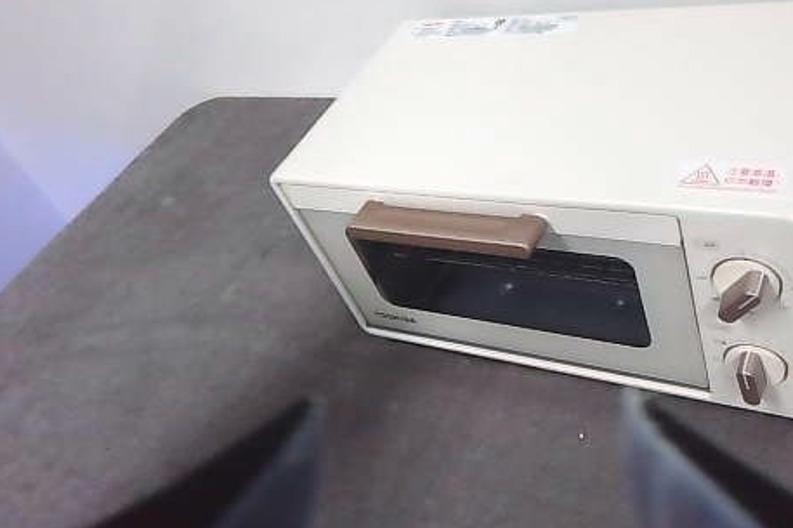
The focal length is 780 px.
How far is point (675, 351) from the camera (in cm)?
50.9
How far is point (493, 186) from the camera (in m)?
0.47
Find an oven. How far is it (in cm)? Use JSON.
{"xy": [597, 190], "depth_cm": 44.3}
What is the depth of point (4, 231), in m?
1.46
